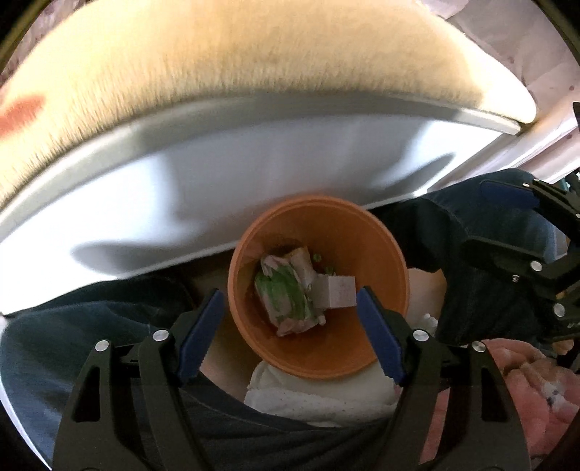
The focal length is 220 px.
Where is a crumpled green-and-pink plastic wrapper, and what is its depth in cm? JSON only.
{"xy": [286, 296], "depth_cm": 42.9}
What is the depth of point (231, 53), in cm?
6.3
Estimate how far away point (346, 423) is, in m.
0.184
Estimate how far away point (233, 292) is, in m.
0.238
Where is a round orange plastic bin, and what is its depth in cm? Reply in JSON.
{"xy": [384, 253], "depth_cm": 31.5}
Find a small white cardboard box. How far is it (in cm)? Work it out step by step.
Location: (336, 295)
Opposite edges: (332, 309), (333, 275)
Size in pixels = √((333 - 332)² + (309 - 275)²) = 34 px
Physical size ≈ 6.1 cm
Depth = focal length · physical size / size in pixels = 220 · 6.1 / 34 = 39.5 cm
